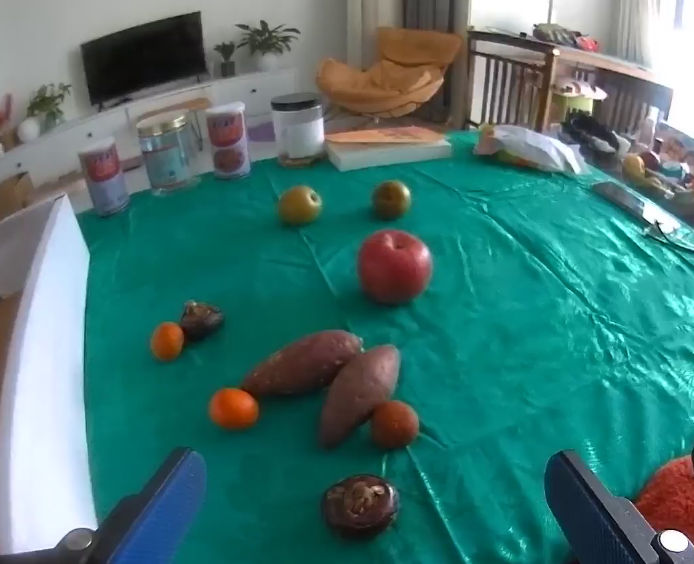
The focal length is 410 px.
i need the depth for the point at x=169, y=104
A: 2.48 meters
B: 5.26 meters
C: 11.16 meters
A: 2.48 meters
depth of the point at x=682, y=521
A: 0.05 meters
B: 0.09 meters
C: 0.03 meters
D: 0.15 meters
D: 0.15 meters
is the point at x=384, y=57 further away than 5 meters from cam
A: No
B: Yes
A: No
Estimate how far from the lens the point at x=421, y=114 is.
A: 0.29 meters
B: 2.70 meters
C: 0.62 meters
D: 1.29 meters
B: 2.70 meters
